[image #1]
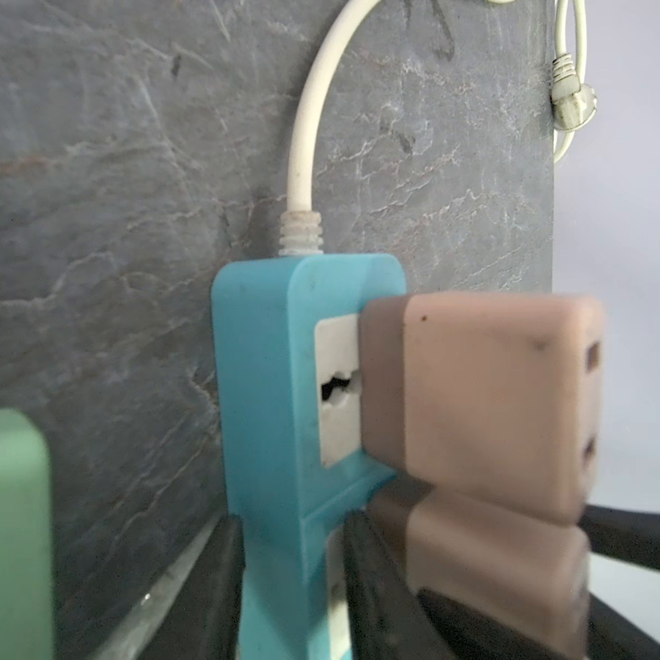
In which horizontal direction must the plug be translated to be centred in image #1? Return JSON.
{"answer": "left"}
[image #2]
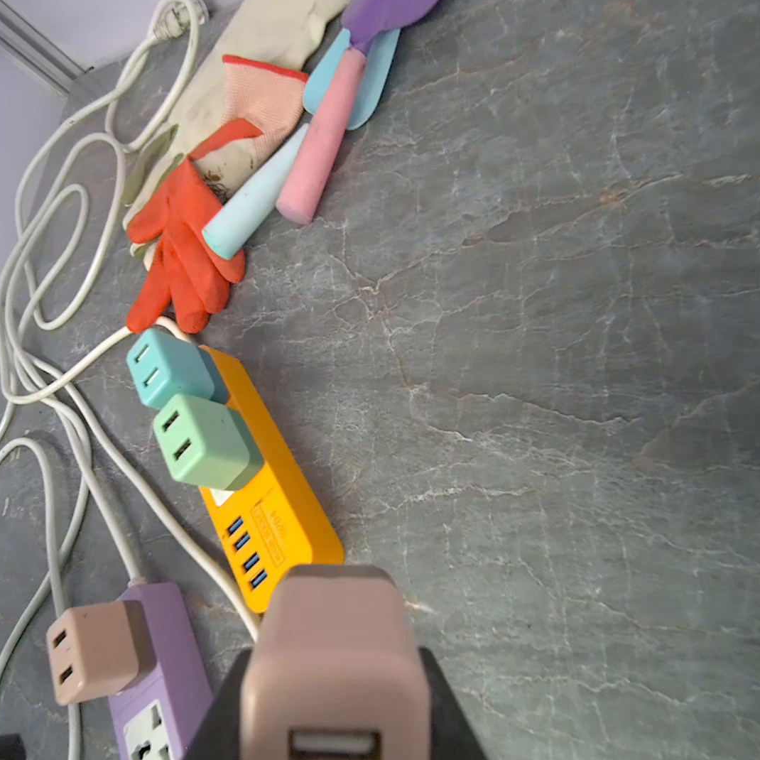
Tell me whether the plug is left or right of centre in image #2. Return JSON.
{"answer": "left"}
